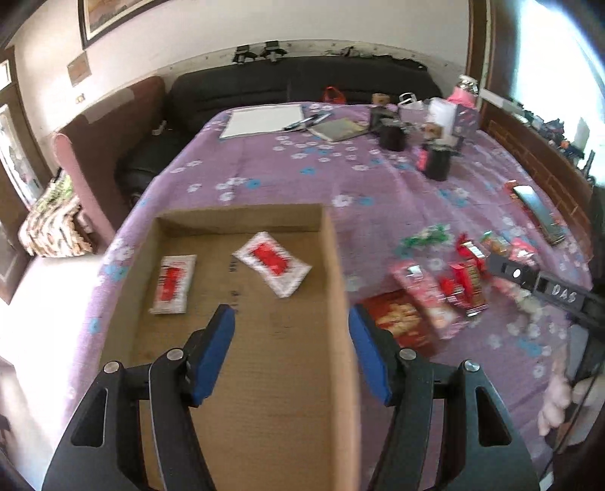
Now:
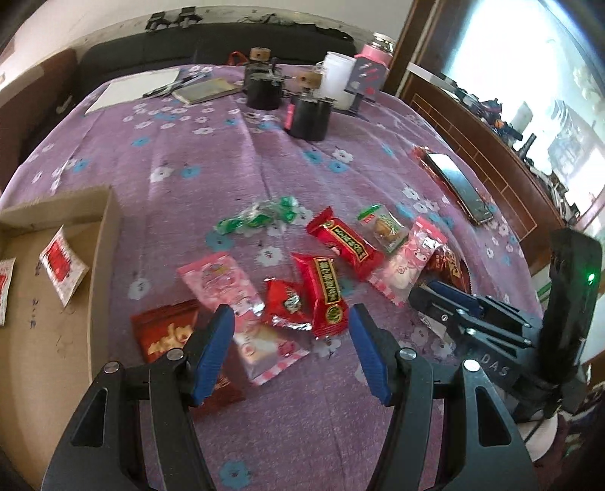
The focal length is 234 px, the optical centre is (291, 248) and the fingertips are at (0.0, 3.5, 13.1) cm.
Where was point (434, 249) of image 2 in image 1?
[528, 261]
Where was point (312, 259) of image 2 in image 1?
[464, 265]
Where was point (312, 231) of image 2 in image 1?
[457, 248]
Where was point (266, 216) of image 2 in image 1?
[432, 237]
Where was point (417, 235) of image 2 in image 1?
[516, 252]
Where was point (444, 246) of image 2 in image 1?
[533, 259]
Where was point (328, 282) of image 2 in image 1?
[473, 280]
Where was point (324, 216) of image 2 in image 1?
[462, 239]
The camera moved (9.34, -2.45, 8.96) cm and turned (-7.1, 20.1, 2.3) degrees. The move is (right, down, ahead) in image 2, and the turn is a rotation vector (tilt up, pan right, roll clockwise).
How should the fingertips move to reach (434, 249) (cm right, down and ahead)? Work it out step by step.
Match in image 1: (528, 261)
Lens distortion: too large to triangulate
Depth by eye ≈ 19.3 cm
Right of the camera ≈ 13.7 cm
Down from the camera ≈ 0.1 cm
From the fingertips = (right, down, depth) - fingertips = (13.7, 0.1, 19.3) - (0.0, 3.5, 13.1) = (13.7, -3.4, 6.2) cm
Between the fingers? no
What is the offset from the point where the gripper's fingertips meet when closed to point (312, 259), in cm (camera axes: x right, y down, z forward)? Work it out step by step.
Match in image 1: (464, 265)
Lens distortion: too large to triangulate
Depth by eye ≈ 17.0 cm
Right of the camera = (x - centre x) × depth / focal length = (312 - 291) × 17.0 / 234 = 1.5 cm
Down from the camera = (y - centre y) × depth / focal length = (259 - 248) × 17.0 / 234 = 0.8 cm
From the fingertips = (right, down, depth) - fingertips = (1.5, 0.8, 17.0) - (0.0, 3.5, 13.1) = (1.5, -2.7, 3.9) cm
Between the fingers? no
